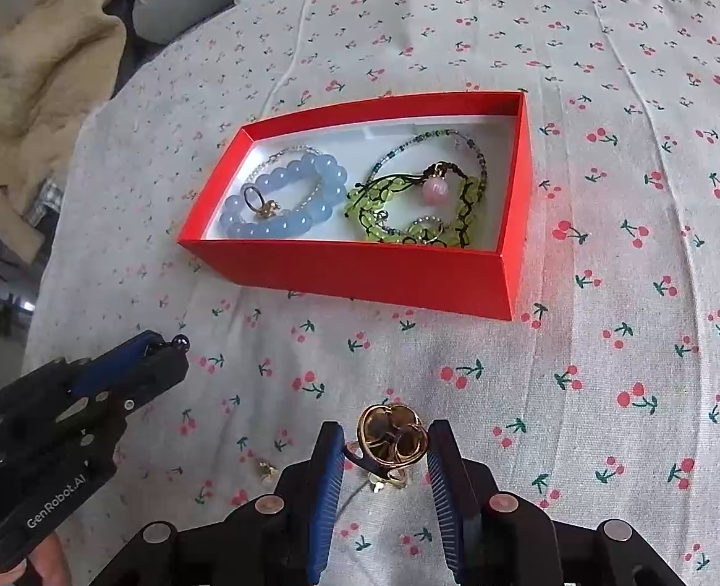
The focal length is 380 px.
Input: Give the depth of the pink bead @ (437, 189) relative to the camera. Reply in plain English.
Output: In this image, the depth of the pink bead @ (437, 189) is roughly 16.0 cm.
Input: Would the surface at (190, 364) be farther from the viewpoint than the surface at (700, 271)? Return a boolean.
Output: True
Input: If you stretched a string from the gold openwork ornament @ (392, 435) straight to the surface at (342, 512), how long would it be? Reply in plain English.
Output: The 3D distance between the gold openwork ornament @ (392, 435) and the surface at (342, 512) comes to 6.5 cm.
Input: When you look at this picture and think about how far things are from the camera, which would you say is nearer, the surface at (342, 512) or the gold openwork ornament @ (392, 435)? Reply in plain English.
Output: Between the gold openwork ornament @ (392, 435) and the surface at (342, 512), the nearer to the camera turns out to be the gold openwork ornament @ (392, 435).
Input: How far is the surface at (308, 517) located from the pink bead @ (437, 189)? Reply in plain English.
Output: The real-world distance between the surface at (308, 517) and the pink bead @ (437, 189) is approximately 13.7 cm.
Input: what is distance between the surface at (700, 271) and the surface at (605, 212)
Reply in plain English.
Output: The real-world distance between the surface at (700, 271) and the surface at (605, 212) is approximately 5.8 cm.
